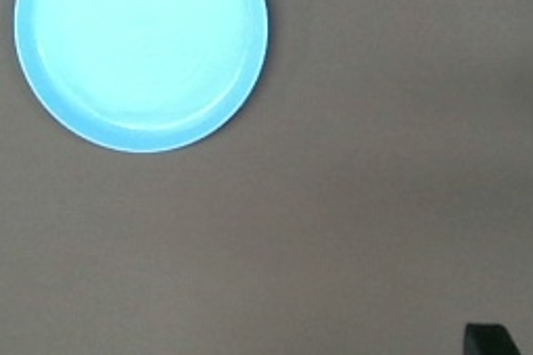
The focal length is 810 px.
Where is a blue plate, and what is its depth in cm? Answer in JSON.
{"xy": [138, 1], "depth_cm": 60.4}
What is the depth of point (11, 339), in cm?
64.4
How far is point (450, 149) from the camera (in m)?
0.620
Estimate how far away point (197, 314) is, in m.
0.639
